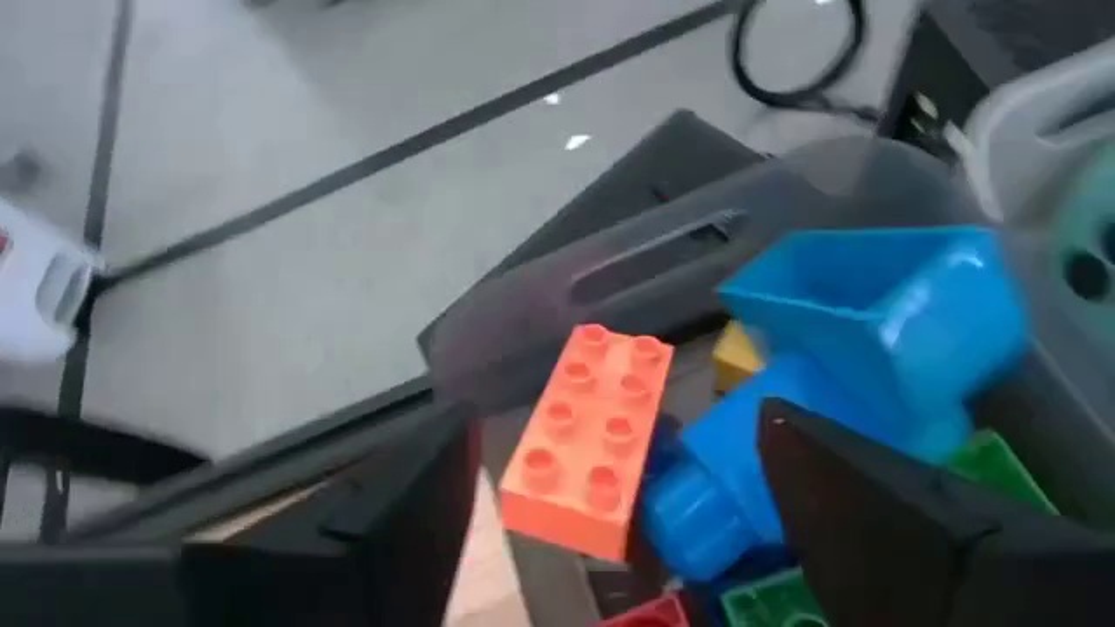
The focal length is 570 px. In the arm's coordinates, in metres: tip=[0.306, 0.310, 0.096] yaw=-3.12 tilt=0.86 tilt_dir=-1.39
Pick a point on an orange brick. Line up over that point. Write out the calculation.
Orange brick: at (584, 434)
Spot straight below the gripper: (627, 452)
Error right in the picture: about -0.010 m
Error up in the picture: about 0.005 m
Picture right, in the arm's axes = (cos(yaw), sin(yaw)) = (cos(-3.12), sin(-3.12)) = (-1.000, -0.022)
Picture up, in the arm's axes = (-sin(yaw), cos(yaw)) = (0.022, -1.000)
Move = error right * picture right + error up * picture up = -0.010 * (-1.000, -0.022) + 0.005 * (0.022, -1.000) = (0.010, -0.005) m
Target = tip + move = (0.306, 0.310) + (0.010, -0.005) = (0.316, 0.305) m
Length of the move = sqrt(0.010^2 + (-0.005)^2) = 0.011 m
Lined up before moving (within 0.02 m)? 0.011 < 0.02, so yes
